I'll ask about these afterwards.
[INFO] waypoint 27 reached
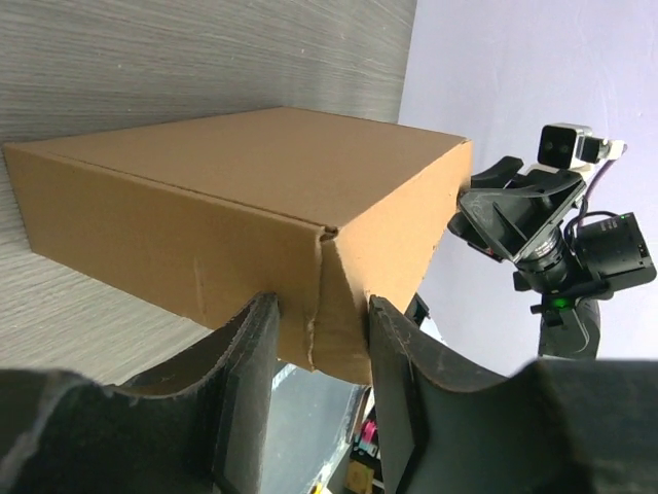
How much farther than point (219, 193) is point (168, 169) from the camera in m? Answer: 0.024 m
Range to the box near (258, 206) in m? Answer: 0.137 m
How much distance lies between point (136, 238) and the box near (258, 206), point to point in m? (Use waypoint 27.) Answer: 0.068 m
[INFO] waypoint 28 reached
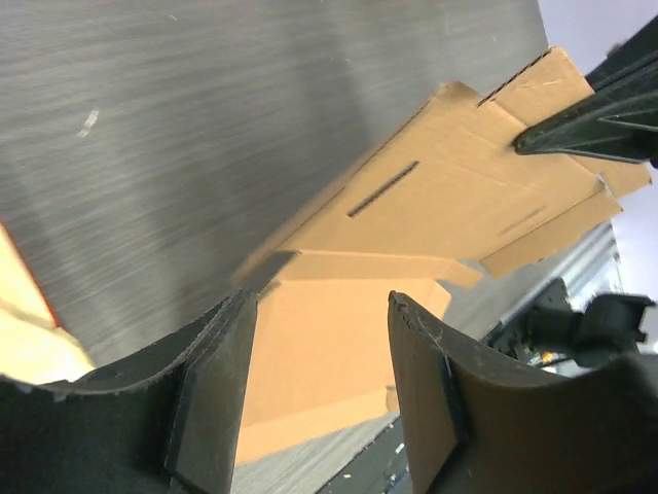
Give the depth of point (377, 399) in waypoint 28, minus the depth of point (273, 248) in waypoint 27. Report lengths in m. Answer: 0.279 m
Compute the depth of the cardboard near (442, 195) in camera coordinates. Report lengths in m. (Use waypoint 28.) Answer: 0.233 m
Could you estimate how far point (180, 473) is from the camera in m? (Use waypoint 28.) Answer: 0.075 m
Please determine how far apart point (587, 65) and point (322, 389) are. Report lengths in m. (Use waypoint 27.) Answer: 0.711 m
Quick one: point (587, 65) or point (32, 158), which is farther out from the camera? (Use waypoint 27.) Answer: Point (587, 65)
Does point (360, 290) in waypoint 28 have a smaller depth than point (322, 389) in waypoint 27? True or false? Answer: True
